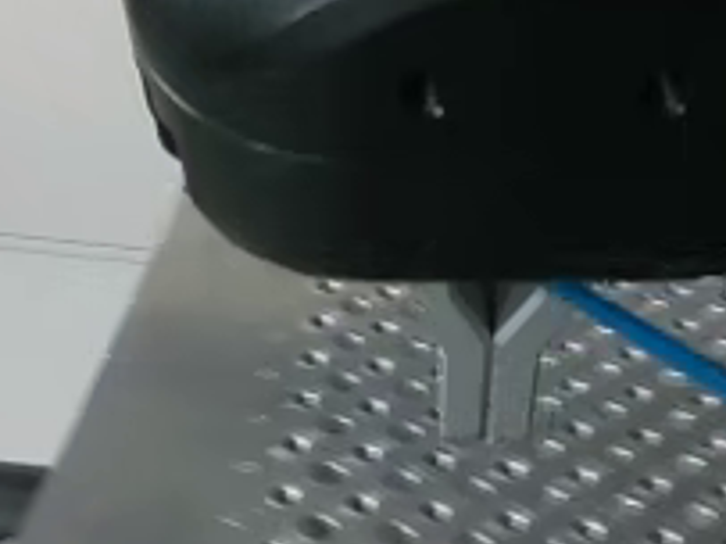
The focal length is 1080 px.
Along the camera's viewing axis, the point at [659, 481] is 0.297 m out.
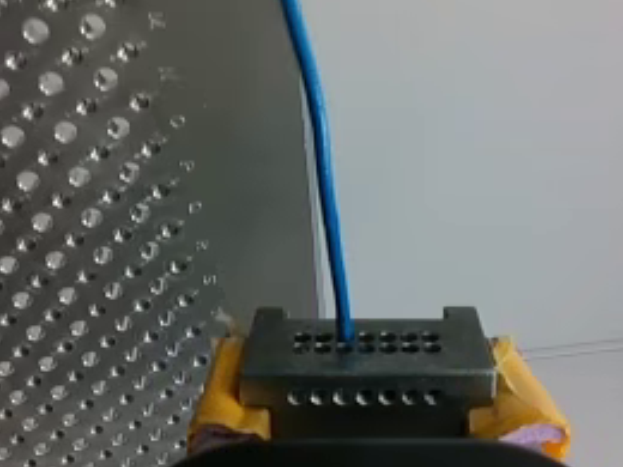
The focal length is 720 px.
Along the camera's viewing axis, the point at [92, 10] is 0.265 m out.
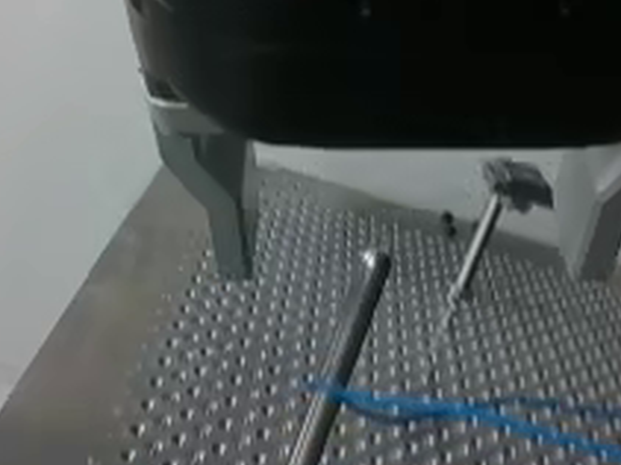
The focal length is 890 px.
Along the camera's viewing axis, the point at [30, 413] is 0.427 m out.
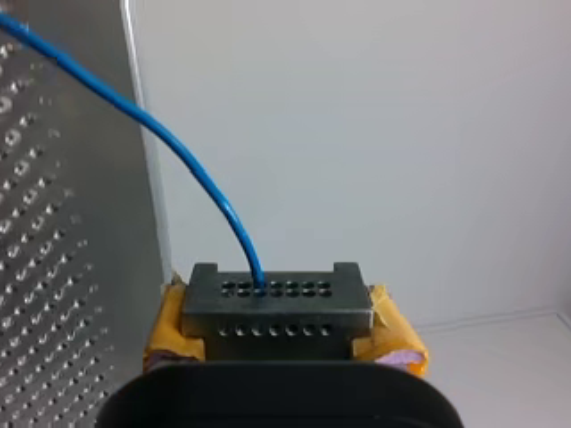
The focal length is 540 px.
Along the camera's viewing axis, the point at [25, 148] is 0.312 m out.
